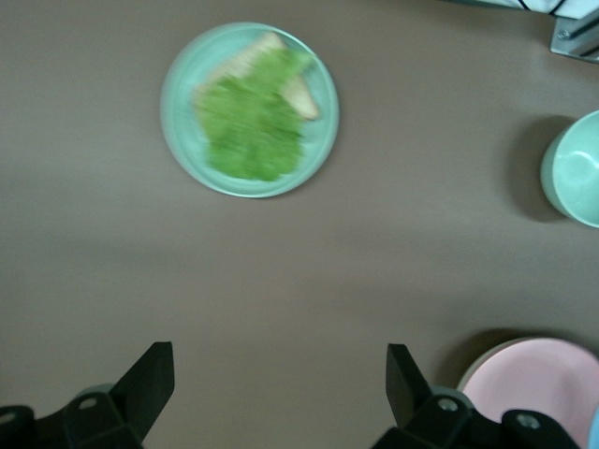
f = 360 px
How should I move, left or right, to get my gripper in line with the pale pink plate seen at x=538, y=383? right
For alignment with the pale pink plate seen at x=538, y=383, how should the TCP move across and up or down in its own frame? right: 12.1 inches and down: 6.2 inches
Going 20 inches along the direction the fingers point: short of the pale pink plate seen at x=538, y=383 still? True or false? false
